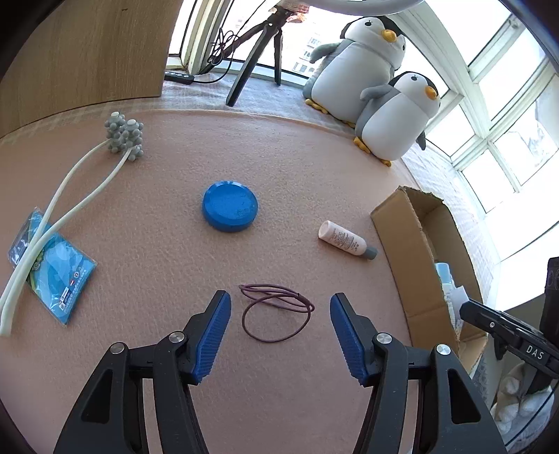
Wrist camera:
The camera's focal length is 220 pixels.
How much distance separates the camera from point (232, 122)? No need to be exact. About 10 in.
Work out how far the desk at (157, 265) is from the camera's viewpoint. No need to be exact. About 6 in.
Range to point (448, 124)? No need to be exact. About 30 in.
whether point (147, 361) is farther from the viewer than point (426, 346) No.
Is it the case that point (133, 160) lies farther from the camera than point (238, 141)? No.
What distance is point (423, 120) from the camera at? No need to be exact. About 12 in.
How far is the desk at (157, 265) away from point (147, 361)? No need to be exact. About 4 in.
